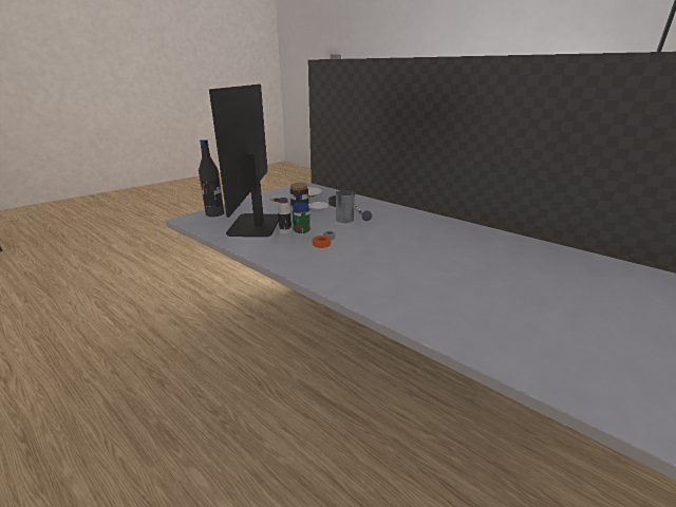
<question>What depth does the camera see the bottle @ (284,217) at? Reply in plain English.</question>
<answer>About 1.30 metres.</answer>
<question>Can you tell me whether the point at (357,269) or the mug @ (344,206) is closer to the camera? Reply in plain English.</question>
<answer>Should be the point at (357,269).</answer>
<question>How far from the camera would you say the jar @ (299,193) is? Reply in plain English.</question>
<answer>1.54 metres, roughly.</answer>
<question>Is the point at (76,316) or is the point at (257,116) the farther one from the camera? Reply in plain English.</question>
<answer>Farther: the point at (76,316)</answer>
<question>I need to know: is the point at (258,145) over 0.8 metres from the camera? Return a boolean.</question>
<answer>True</answer>
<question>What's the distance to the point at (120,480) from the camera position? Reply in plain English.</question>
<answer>It's roughly 1.19 metres from the lens.</answer>
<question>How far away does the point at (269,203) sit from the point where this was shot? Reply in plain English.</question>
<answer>1.64 metres, roughly.</answer>
